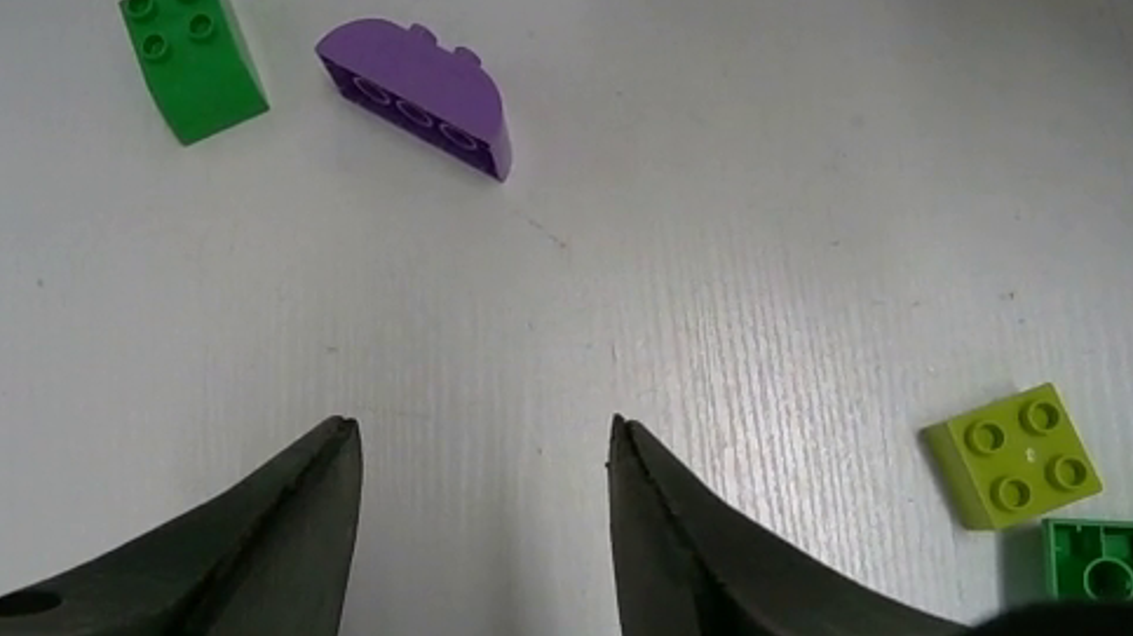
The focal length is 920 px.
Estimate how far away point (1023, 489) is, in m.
0.243
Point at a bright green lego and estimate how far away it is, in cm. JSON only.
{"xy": [184, 31], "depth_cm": 29.3}
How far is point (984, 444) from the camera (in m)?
0.249
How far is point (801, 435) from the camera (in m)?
0.270
